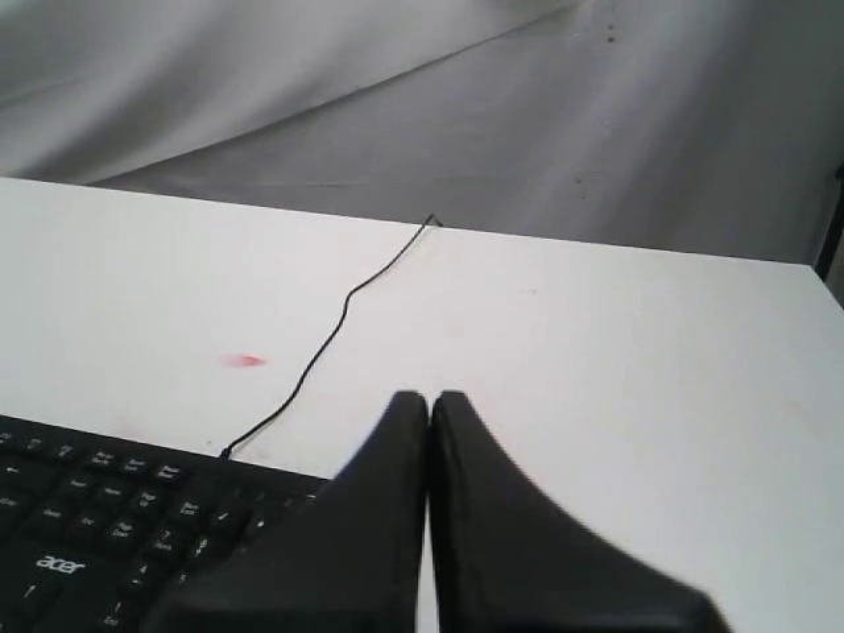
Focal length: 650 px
<question>How far in the gripper's pointing direction does the keyboard at (x=119, y=522) lie beyond the fingertips?</question>
<answer>14.9 centimetres</answer>
<question>Say whether the arm needs to shift left or right to align with the keyboard at (x=119, y=522).</question>
<answer>Left</answer>
